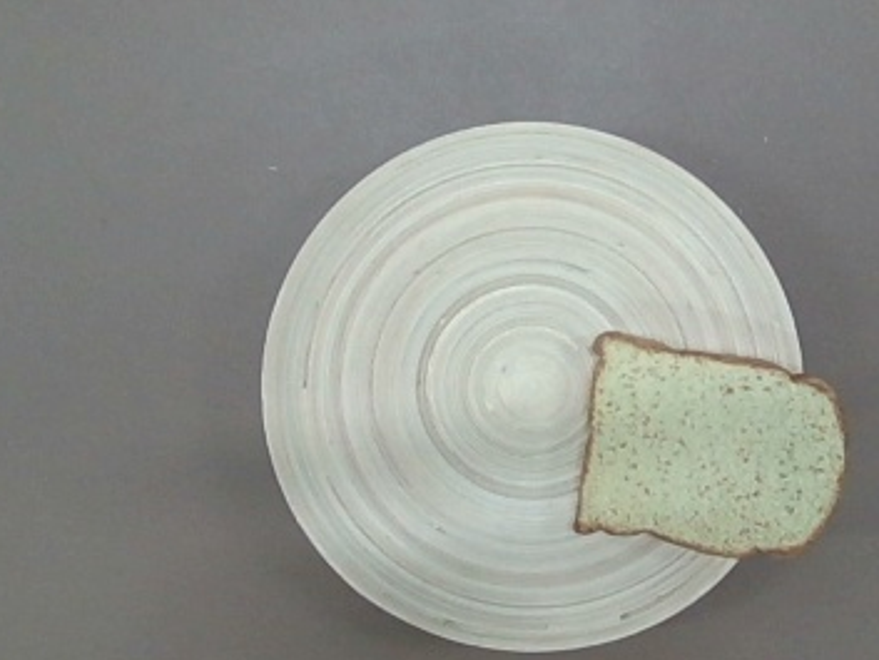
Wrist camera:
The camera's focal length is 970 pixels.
Find the distance between the plate and the camera.

565 mm.

Find the distance between the bread and the camera.

527 mm.

If you stretched a string from the bread located at x=713, y=452 straight to the plate located at x=451, y=432, how long would it be?

151 mm.

Before I pick it up, is the bread wider than 320 mm?

No.

